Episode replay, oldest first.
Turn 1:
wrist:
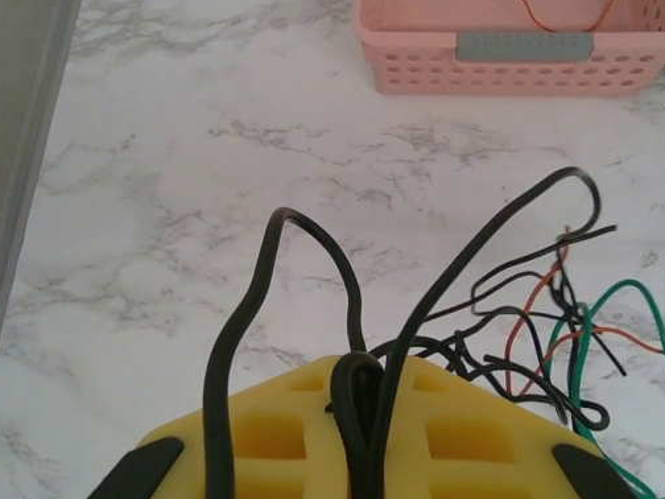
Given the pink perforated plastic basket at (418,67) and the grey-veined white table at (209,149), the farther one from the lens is the grey-veined white table.
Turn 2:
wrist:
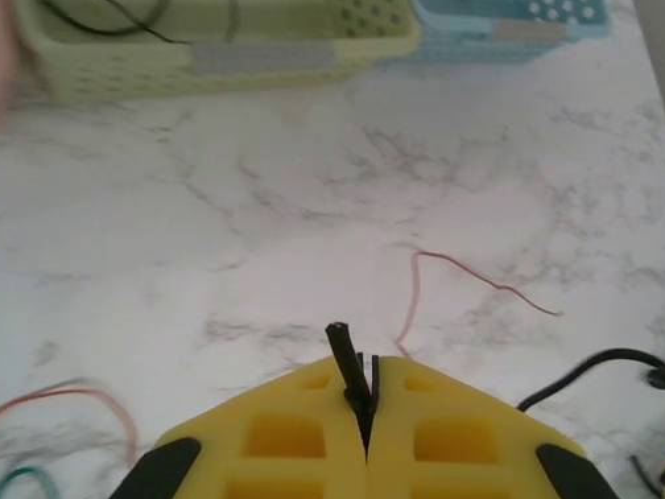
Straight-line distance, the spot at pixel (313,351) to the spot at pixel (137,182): fifteen centimetres.
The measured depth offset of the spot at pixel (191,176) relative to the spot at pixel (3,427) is six centimetres.
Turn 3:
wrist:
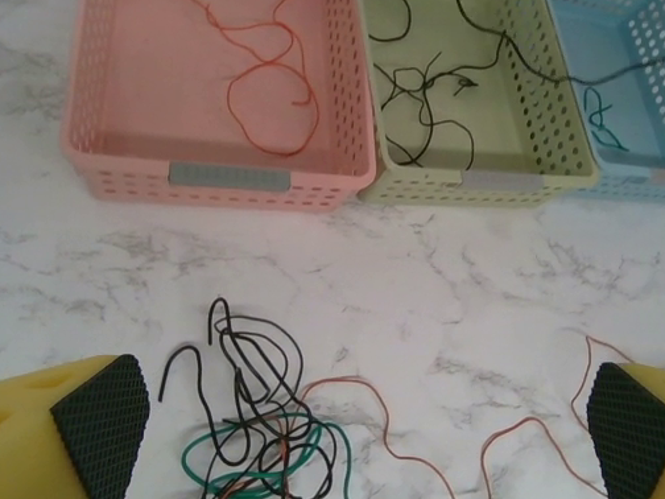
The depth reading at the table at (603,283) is fifty-one centimetres.
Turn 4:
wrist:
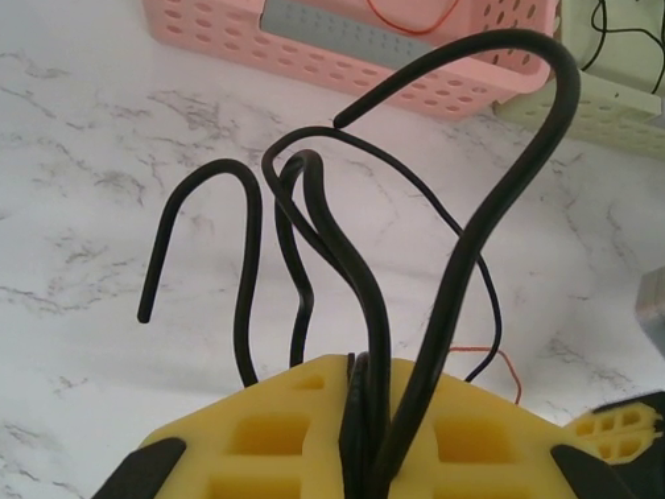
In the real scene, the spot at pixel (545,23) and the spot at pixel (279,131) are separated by sixteen centimetres, point to point.
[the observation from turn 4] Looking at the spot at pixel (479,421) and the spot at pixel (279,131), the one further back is the spot at pixel (279,131).
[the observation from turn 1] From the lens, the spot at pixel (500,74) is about thirty-four centimetres away.
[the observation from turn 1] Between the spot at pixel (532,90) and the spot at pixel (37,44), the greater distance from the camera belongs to the spot at pixel (37,44).
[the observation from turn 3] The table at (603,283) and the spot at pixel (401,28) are thirty-four centimetres apart.
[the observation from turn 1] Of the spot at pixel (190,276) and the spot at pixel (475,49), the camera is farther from the spot at pixel (190,276).
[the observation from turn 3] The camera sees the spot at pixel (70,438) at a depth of eight centimetres.
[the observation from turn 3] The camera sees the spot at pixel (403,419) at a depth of forty-one centimetres.
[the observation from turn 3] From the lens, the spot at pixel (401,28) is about fifty-four centimetres away.
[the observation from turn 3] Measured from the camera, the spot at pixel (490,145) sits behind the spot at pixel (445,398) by ten centimetres.
